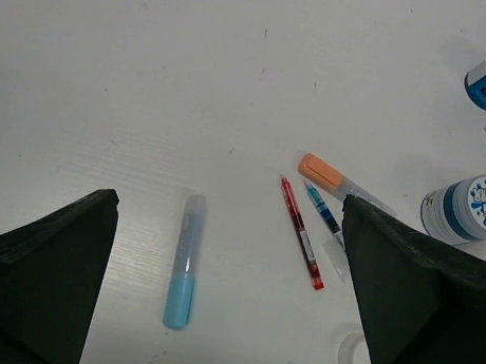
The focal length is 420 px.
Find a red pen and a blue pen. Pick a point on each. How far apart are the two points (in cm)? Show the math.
Red pen: pixel (290, 198), depth ≈ 42.4 cm
Blue pen: pixel (182, 286), depth ≈ 35.8 cm
Offset across the image ≈ 12.2 cm
Depth offset = 42.4 - 35.8 = 6.6 cm
Distance = √(offset across the image² + depth offset²) = √(12.2² + 6.6²) = 13.9 cm
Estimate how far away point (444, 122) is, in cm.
51.7
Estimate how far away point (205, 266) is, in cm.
38.5
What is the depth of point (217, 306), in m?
0.376
